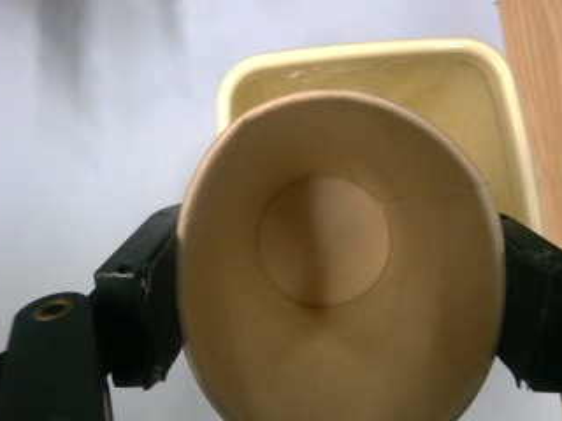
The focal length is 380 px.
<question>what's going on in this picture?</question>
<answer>a black gripper is holding a tan, round, cup-like object, seen from above its open top, over a pale surface.</answer>
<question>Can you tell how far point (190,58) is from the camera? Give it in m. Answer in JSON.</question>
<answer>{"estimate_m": 0.351}</answer>
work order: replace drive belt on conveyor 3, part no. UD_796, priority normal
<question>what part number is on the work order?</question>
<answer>the part number is UD_796.</answer>
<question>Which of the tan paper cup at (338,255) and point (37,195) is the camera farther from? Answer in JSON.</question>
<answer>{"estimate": "point (37,195)"}</answer>
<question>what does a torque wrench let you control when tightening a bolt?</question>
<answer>how much torque you apply</answer>
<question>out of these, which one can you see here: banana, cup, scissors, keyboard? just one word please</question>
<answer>cup</answer>
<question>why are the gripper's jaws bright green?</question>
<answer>they aren't green, they're black.</answer>
